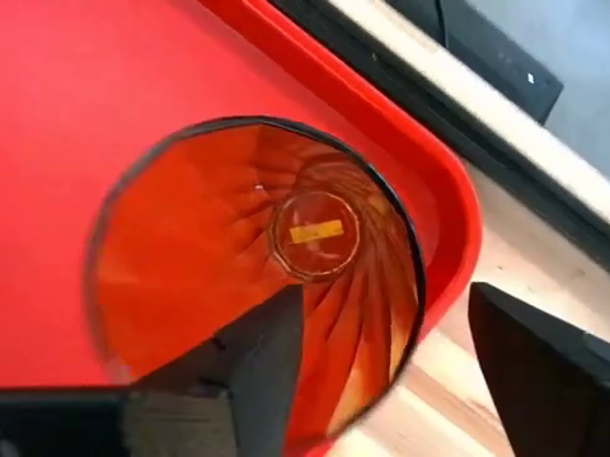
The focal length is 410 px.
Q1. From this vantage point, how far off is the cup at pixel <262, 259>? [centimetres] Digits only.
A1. 27.1

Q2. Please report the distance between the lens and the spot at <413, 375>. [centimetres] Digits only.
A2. 26.6

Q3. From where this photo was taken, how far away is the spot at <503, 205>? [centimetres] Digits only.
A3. 24.8

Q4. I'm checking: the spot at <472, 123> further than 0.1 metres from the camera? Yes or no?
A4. yes

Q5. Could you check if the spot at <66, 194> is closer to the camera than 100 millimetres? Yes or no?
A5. no

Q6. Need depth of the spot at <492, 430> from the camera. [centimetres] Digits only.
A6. 26.2

